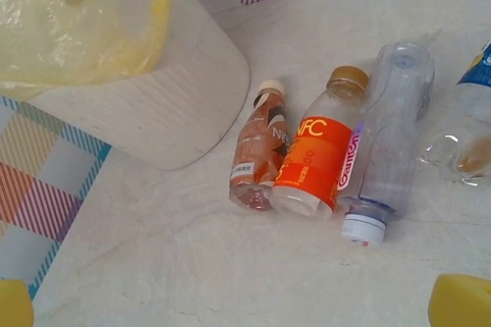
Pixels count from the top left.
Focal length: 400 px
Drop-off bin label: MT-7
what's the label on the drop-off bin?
The drop-off bin label is MT-7.
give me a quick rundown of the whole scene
Several clear plastic bottles lie in a row on a pale marbled surface, next to a white bin lined with a yellowish plastic bag. A colorful plaid-patterned material shows at the left, and yellow gripper tips poke in at the bottom corners.
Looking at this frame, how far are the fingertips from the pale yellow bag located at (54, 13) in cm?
34.4 cm
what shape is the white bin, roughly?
It's roughly cylindrical, with rounded sides.
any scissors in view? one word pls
No
